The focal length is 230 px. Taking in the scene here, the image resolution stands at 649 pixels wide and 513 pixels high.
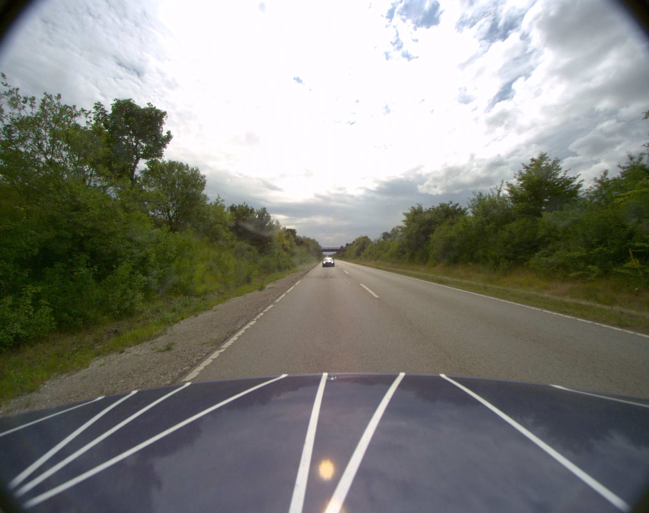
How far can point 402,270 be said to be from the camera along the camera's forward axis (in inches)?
875

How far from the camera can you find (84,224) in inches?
241

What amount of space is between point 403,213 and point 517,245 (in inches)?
848

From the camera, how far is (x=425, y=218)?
83.2ft

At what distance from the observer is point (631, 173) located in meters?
9.85

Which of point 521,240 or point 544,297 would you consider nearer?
point 544,297

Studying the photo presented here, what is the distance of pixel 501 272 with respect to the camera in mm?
12063

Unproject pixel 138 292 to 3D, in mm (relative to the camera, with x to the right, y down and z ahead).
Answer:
(-5553, 1004, 6769)

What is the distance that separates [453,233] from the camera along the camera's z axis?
18.9 m

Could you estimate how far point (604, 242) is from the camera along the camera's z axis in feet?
28.1

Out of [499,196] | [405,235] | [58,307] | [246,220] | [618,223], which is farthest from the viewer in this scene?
[405,235]

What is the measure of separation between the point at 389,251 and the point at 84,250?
1530 inches

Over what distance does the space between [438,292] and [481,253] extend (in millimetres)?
7759

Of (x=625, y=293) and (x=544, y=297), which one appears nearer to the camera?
(x=625, y=293)

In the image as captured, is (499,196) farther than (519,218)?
Yes

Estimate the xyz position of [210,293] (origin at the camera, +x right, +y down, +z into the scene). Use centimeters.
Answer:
(-551, 166, 1093)

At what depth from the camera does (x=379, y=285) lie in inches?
485

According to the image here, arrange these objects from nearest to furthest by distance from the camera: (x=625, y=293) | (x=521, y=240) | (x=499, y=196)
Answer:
(x=625, y=293), (x=521, y=240), (x=499, y=196)

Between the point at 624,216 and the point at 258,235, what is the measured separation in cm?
2609

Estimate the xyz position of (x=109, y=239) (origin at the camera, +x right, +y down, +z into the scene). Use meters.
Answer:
(-6.49, -0.59, 6.84)

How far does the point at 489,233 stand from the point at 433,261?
7.14m

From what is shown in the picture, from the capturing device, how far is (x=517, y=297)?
8.32 m

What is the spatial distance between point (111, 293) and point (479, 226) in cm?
1888
